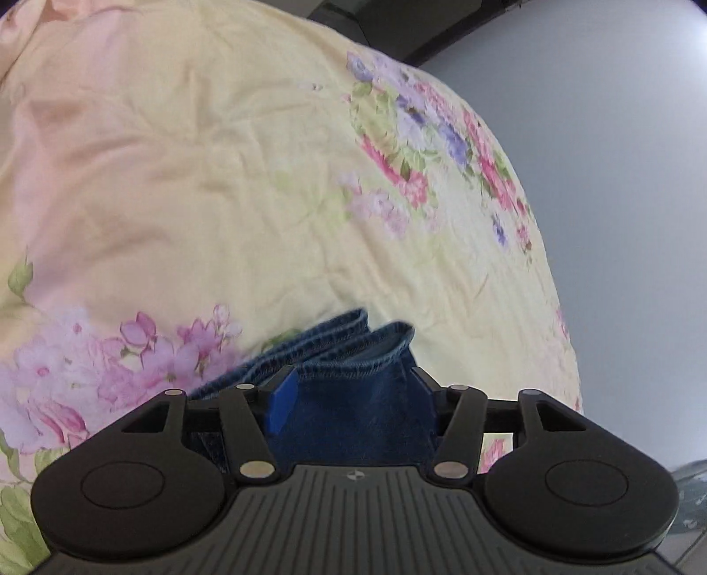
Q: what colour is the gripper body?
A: black / dark grey
Q: Check if the surface at (121, 217) is closer to camera than the surface at (165, 162). Write 1 for yes and 0 for no.
A: 1
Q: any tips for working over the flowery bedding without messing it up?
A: stay clear, don't snag the fabric
Q: Which one is farther, camera-wise: the floral bedspread @ (212, 185) or the surface at (264, 119)?
A: the surface at (264, 119)
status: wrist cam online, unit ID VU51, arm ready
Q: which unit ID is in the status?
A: VU51
Q: The surface at (191, 370) and the surface at (421, 19): which one is nearer to the camera?
A: the surface at (191, 370)
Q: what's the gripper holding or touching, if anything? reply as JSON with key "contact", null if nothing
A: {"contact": "folded dark blue fabric"}
